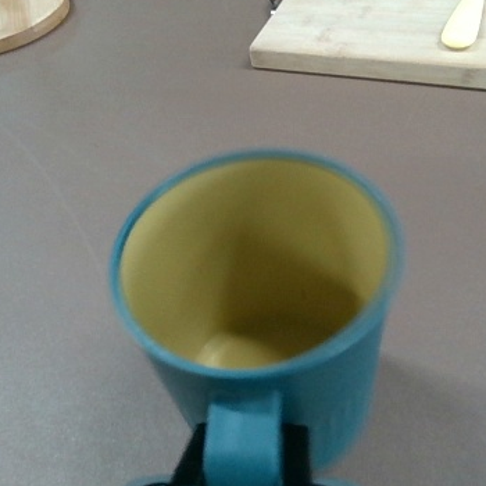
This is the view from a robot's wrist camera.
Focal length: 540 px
Would the handle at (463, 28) survive a crop that discards the right half of the image?
[a] yes
[b] no
-> b
If the handle were pushed to the right in the image, would it end up nearer the photo's centre?
[a] yes
[b] no
-> b
